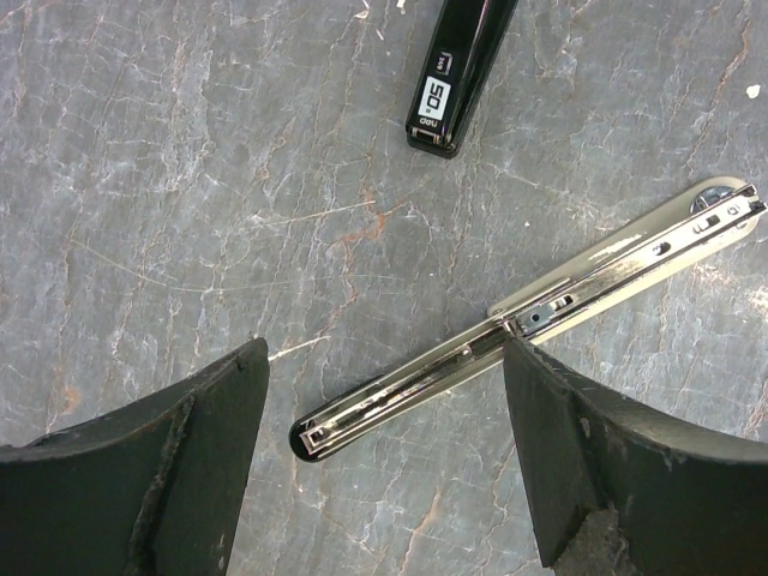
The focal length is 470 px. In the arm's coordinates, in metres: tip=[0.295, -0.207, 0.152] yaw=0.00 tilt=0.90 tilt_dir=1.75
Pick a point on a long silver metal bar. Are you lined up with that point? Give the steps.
Long silver metal bar: at (713, 215)
Where the gripper would land if lowered vertically: (437, 324)
Error right in the image ≈ 0.146 m
Error up in the image ≈ 0.058 m
Image right, in the arm's axes = (cos(yaw), sin(yaw)) = (cos(0.00), sin(0.00)) = (1.000, 0.000)
Image up, in the arm's axes = (-sin(yaw), cos(yaw)) = (0.000, 1.000)
Move = error right × image right + error up × image up = 0.146 × (1.000, 0.000) + 0.058 × (0.000, 1.000) = (0.146, 0.058) m
New position = tip + move = (0.295, -0.207) + (0.146, 0.058) = (0.441, -0.149) m
Length of the move = √(0.146² + 0.058²) = 0.157 m
Lined up (within 0.02 m)? 0.157 ≥ 0.02, so no
